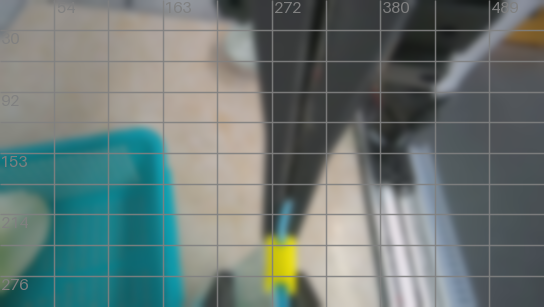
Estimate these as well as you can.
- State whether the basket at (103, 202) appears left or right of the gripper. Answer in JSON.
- {"estimate": "left"}
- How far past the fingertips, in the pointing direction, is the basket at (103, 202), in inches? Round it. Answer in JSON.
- {"estimate_in": 9}
